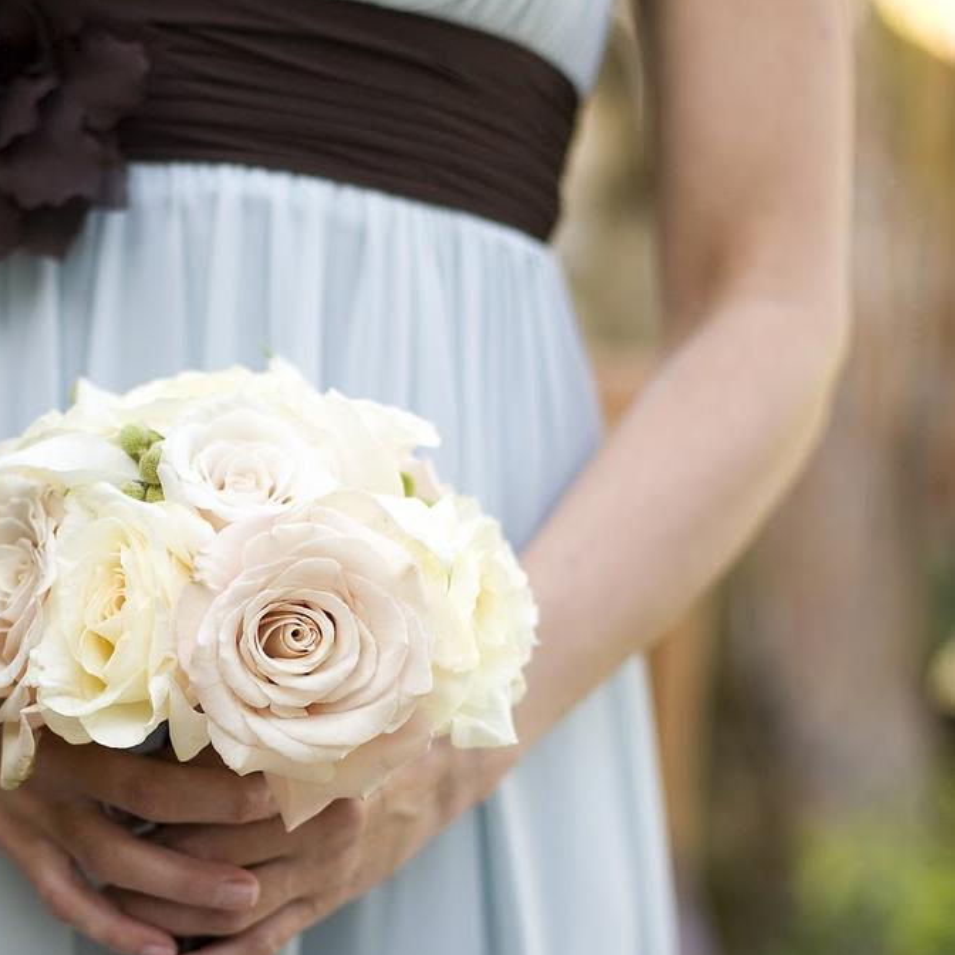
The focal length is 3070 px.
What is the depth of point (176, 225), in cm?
112.5
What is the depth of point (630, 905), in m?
1.193
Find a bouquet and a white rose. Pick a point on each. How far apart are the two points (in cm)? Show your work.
Bouquet: at (228, 627), depth ≈ 92.1 cm
White rose: at (310, 650), depth ≈ 92.3 cm
Gap in the image plane ≈ 2.6 cm
Depth gap = 92.3 - 92.1 = 0.2 cm
Total distance = √(gap in the image plane² + depth gap²) = √(2.6² + 0.2²) = 2.6 cm
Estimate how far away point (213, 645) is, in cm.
92.3
